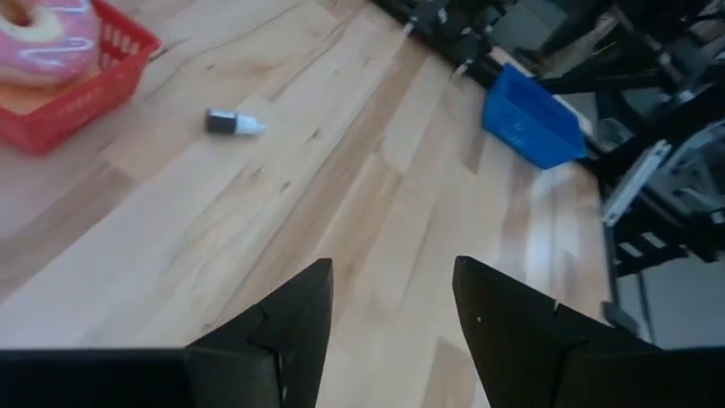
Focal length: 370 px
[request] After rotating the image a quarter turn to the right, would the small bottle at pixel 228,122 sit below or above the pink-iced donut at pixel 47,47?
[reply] below
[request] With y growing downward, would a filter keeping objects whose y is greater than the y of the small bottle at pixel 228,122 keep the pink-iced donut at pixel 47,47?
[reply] no
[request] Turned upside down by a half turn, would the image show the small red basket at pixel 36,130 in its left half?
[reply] no
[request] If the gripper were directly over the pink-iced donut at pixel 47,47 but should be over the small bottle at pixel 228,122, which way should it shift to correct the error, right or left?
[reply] right
